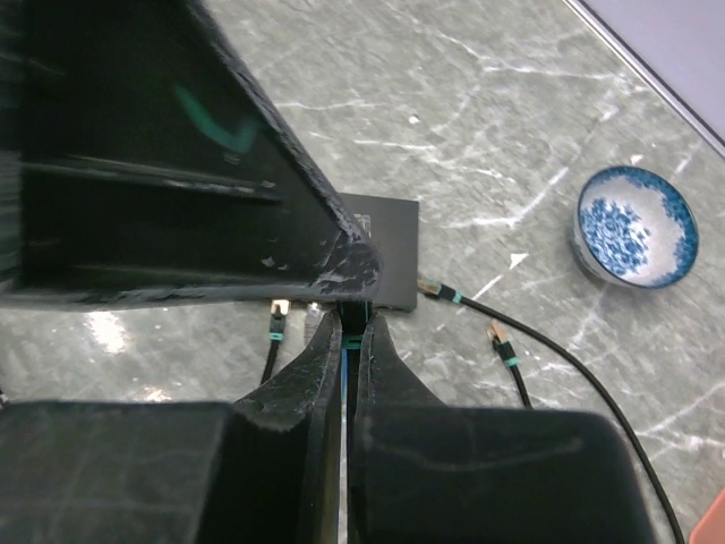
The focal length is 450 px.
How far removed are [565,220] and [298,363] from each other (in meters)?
0.42

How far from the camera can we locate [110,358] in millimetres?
358

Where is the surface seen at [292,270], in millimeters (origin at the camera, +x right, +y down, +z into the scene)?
(-18, 0, 102)

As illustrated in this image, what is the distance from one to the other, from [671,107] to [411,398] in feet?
1.96

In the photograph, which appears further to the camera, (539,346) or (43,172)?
(539,346)

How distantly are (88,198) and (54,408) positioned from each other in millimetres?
61

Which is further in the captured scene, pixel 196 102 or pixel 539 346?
pixel 539 346

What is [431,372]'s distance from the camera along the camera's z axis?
39.2 cm

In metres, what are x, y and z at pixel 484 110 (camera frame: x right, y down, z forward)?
(0.122, -0.171, 0.478)

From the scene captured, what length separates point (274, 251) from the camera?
0.327 feet

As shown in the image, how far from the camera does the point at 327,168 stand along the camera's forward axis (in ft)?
1.42

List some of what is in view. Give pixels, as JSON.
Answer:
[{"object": "teal-banded plug", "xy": [354, 338]}]

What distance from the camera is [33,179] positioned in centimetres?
7.7

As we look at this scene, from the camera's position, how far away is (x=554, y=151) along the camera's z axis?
1.562ft

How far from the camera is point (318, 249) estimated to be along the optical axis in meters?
0.10

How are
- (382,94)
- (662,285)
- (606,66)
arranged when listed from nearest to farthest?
(662,285) → (382,94) → (606,66)

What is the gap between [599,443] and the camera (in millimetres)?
32

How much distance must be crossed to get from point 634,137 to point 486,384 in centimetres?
33.3
